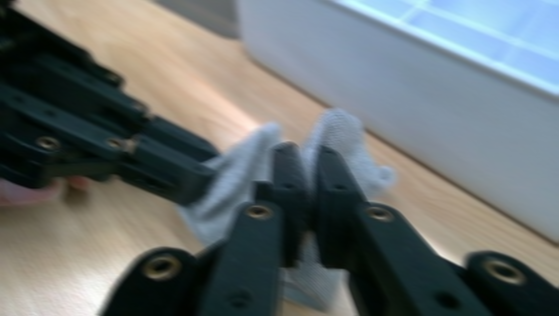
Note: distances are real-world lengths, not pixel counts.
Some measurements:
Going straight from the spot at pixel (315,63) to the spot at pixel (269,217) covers 0.148 metres.
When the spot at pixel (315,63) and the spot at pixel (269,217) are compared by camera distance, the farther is the spot at pixel (315,63).
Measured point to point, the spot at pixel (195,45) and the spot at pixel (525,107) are 0.233 metres apart.
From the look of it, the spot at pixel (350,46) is 0.162 metres from the camera.
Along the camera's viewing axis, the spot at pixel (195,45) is 0.251 metres out.
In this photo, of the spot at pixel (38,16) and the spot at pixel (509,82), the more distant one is the spot at pixel (38,16).
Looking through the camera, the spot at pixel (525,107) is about 0.119 metres away.
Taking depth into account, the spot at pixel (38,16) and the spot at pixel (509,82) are 0.368 metres apart.
